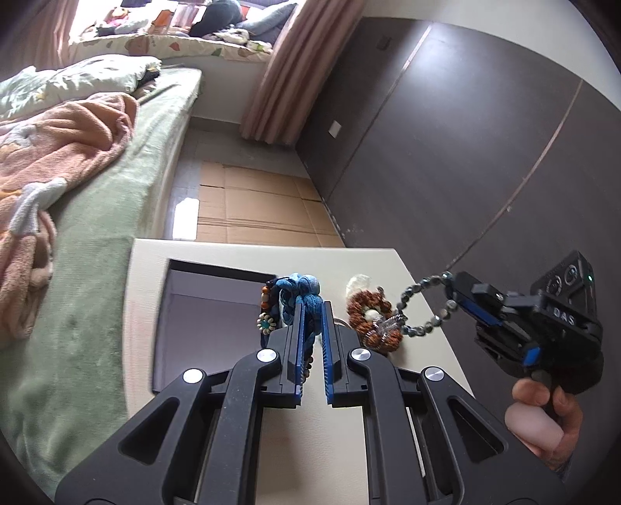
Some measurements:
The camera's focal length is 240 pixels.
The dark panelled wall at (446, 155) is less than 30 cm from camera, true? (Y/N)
N

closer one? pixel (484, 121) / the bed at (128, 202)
The bed at (128, 202)

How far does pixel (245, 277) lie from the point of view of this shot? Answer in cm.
21.6 cm

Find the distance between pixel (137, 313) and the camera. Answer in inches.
7.3 in

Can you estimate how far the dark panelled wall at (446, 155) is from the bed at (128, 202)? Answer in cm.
89.4 cm

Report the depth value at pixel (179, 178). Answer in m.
1.019 m

